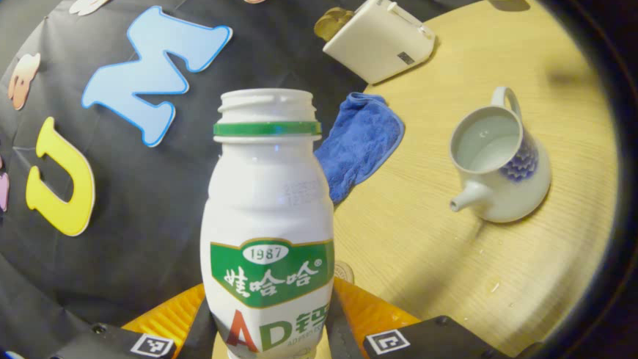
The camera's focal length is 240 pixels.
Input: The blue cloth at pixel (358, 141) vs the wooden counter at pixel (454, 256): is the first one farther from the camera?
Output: Yes
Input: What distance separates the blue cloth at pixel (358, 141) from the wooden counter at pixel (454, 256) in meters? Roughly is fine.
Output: 0.29
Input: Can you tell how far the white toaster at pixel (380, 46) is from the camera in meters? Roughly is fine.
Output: 0.39
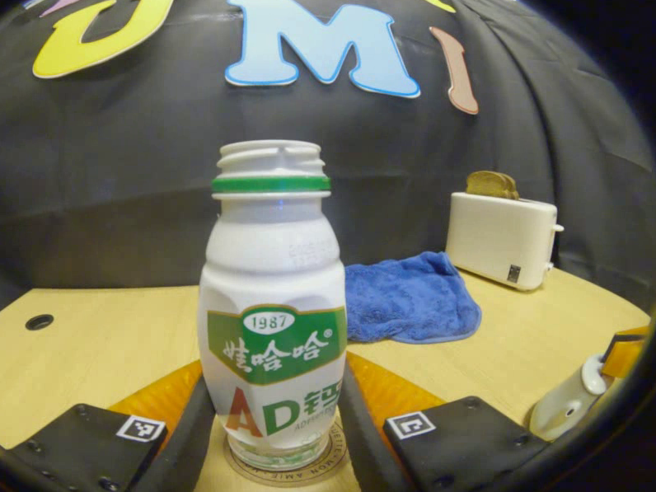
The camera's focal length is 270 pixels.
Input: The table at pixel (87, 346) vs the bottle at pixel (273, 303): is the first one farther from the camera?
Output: Yes
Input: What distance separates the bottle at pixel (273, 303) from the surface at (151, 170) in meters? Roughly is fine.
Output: 0.38
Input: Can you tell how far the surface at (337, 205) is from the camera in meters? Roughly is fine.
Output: 0.45
